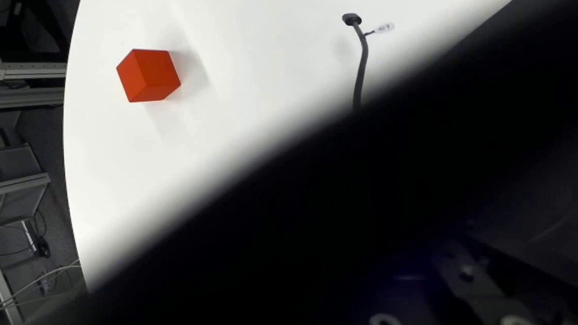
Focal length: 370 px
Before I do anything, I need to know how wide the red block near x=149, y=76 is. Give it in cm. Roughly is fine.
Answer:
7 centimeters
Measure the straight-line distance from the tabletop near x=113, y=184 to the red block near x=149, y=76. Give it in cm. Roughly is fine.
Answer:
30 centimeters
